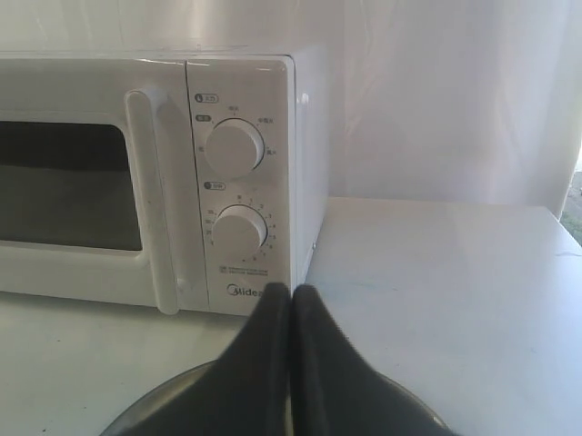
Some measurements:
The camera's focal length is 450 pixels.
Give a pixel on any dials, and its distance along the optical axis in centimetres. (Use None if it's out of view.)
=> (234, 148), 31.9 centimetres
Distance of the spot at pixel (492, 121) from the lens?
=> 60.3 centimetres.
